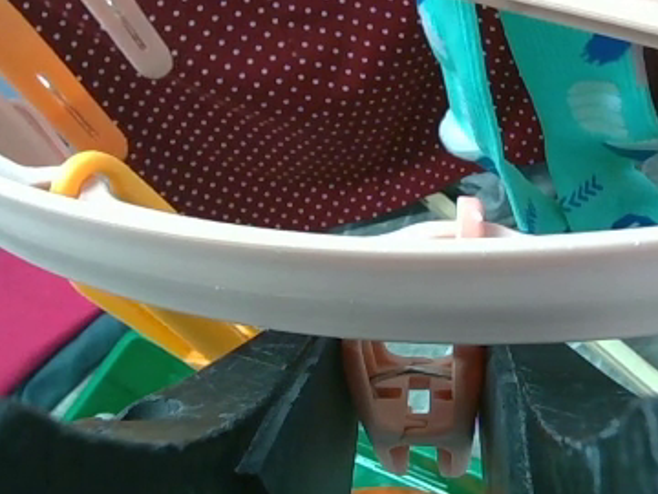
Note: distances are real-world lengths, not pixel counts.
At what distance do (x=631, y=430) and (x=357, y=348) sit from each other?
80mm

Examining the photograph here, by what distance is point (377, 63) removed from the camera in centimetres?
54.3

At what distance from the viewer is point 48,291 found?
0.76 meters

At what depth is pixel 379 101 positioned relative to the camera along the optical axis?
22.57 inches

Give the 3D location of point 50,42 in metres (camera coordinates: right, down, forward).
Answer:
(-0.201, -0.149, 0.548)

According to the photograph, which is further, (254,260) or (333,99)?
(333,99)

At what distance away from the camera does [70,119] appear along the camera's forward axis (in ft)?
0.65

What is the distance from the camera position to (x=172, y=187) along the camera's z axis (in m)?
0.67

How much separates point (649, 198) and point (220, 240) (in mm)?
534

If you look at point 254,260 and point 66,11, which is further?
point 66,11

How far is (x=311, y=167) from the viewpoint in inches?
25.11

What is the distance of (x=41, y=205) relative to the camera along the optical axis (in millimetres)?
106

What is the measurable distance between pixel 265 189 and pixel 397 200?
0.12 metres

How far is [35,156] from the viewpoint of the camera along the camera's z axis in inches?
6.90

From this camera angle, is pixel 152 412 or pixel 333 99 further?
pixel 333 99

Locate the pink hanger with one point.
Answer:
(395, 258)

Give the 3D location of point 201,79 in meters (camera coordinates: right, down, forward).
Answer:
(-0.095, -0.127, 0.557)
